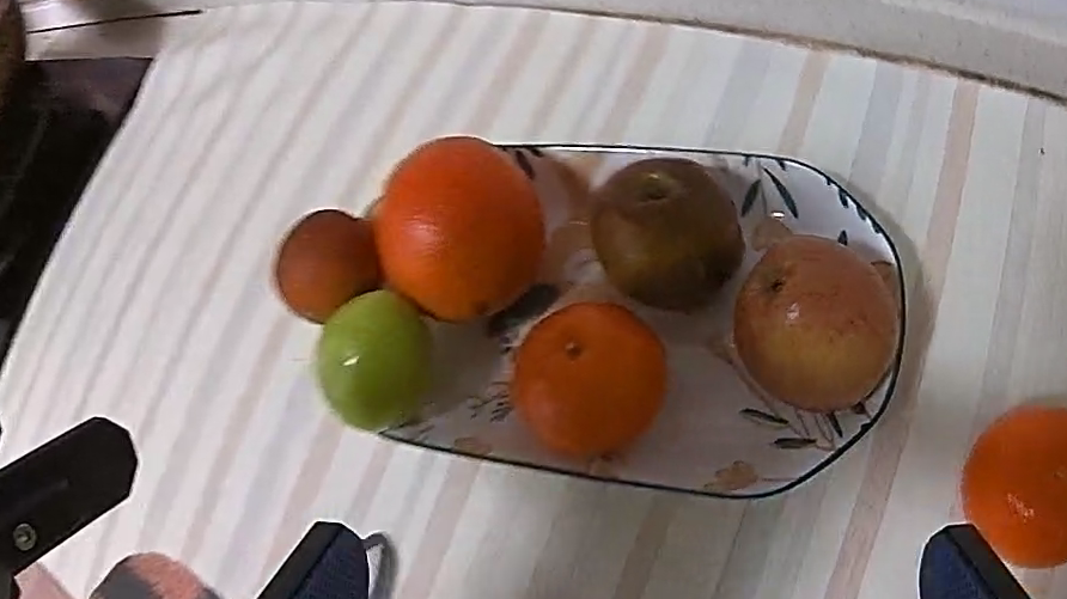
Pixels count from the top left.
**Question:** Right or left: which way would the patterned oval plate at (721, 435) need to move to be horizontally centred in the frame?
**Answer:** Left.

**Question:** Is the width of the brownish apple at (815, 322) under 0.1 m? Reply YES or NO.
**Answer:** YES.

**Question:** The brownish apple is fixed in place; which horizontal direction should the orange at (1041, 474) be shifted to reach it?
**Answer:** Left.

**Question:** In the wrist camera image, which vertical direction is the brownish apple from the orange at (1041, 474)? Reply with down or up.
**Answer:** Up.

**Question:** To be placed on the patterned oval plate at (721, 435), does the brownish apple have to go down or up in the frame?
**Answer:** Down.

